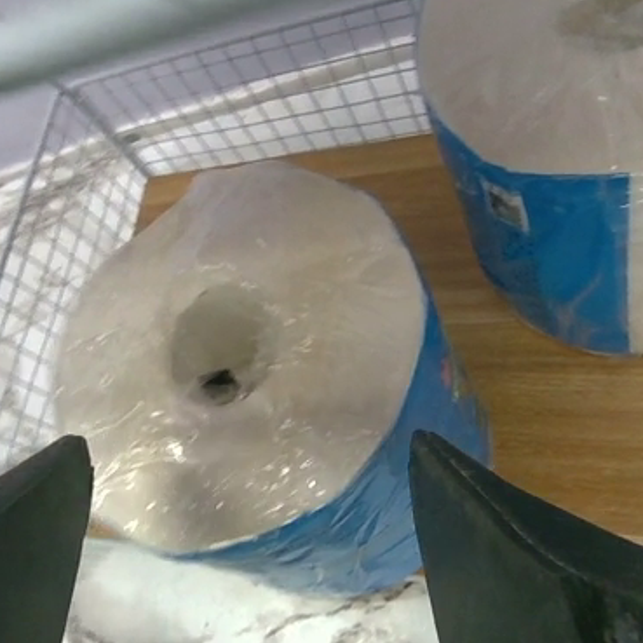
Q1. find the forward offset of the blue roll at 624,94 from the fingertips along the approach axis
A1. 2.6 inches

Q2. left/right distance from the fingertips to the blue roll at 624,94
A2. right: 3.5 inches

